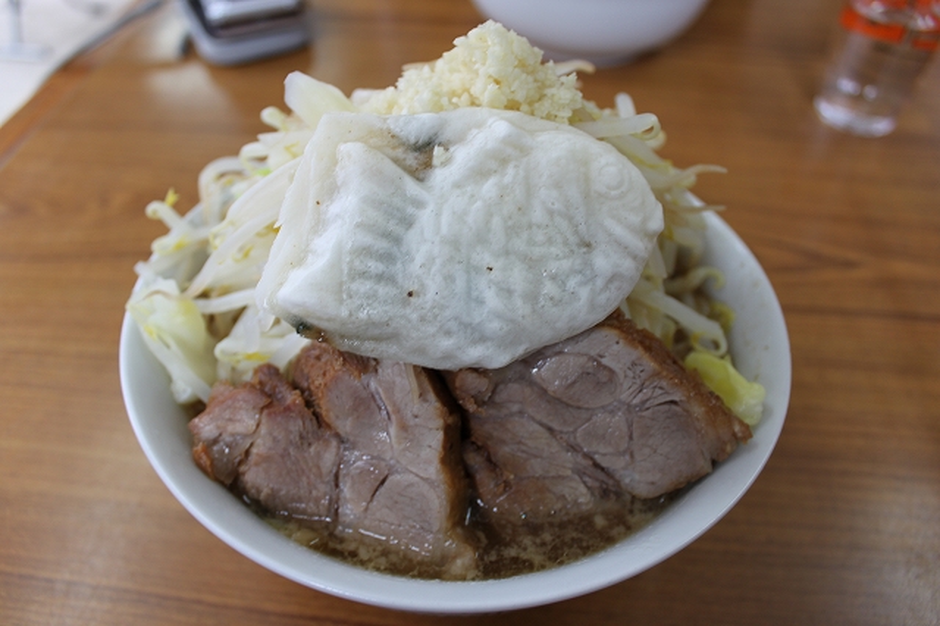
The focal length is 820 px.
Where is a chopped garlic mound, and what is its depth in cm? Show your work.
Pixel: (482, 80)
Edge pixels: (353, 97), (573, 77)
Span in the image = √((573 - 353)² + (97 - 77)²) = 221 px
Real span ≈ 6.7 cm
Depth = focal length · real span / span in the image = 820 · 6.7 / 221 = 24.9 cm
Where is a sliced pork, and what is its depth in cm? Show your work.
Pixel: (588, 426)
Edge pixels: (467, 441), (726, 409)
Span in the image = √((726 - 467)² + (441 - 409)²) = 261 px
Real span ≈ 8.0 cm
Depth = focal length · real span / span in the image = 820 · 8.0 / 261 = 25.1 cm
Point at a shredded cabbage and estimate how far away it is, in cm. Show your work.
Pixel: (729, 385)
Edge pixels: (692, 351), (761, 413)
Span in the image = √((761 - 692)² + (413 - 351)²) = 93 px
Real span ≈ 3.0 cm
Depth = focal length · real span / span in the image = 820 · 3.0 / 93 = 26.5 cm
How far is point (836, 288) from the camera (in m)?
0.371
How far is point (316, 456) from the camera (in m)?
0.260
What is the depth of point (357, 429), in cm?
25.6
